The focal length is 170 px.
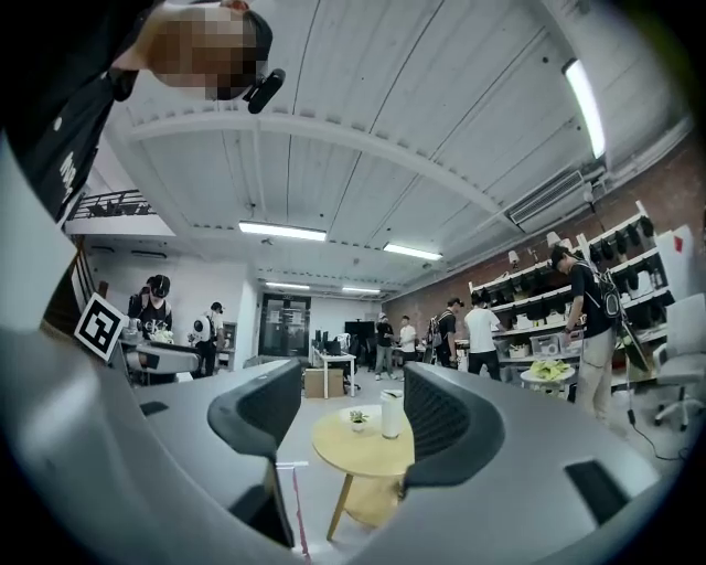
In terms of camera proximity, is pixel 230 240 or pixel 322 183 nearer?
pixel 322 183

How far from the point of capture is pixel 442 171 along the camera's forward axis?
1.583m

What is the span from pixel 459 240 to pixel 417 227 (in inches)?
32.13

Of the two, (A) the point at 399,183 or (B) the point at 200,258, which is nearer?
(A) the point at 399,183

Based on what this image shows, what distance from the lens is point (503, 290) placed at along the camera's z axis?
2.199m

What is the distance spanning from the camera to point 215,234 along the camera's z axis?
8.297 feet

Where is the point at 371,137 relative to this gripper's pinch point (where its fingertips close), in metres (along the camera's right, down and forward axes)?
(0.198, -1.406, 1.198)

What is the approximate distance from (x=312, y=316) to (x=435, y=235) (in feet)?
13.316

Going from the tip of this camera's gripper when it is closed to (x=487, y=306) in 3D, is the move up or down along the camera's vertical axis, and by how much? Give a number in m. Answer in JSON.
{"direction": "down", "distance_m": 0.420}

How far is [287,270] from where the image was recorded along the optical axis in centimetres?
455.5

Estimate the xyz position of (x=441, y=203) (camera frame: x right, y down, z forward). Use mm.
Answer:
(1332, -1116, 2161)

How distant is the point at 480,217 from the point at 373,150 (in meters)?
2.262

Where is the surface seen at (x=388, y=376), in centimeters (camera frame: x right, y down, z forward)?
(98.0, 253.8, 393.5)

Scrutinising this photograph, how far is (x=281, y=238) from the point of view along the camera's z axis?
2976mm

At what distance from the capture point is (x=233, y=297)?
3385mm

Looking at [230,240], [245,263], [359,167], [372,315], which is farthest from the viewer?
[372,315]

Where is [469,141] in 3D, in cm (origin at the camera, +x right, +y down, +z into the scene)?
(124.5, -145.2, 123.7)

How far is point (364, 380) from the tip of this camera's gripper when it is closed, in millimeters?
4401

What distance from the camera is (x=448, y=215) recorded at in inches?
94.41

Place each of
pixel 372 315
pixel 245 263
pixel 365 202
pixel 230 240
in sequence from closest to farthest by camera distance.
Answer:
pixel 365 202
pixel 230 240
pixel 245 263
pixel 372 315

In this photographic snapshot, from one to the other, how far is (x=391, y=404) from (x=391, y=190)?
2231mm

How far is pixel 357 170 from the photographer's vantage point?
1732 mm

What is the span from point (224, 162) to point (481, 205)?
131.01 inches

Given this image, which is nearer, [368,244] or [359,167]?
[359,167]

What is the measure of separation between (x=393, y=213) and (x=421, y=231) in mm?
774

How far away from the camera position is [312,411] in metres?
2.108

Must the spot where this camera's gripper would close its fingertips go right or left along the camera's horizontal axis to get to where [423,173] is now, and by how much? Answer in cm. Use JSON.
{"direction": "right", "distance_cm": 76.5}
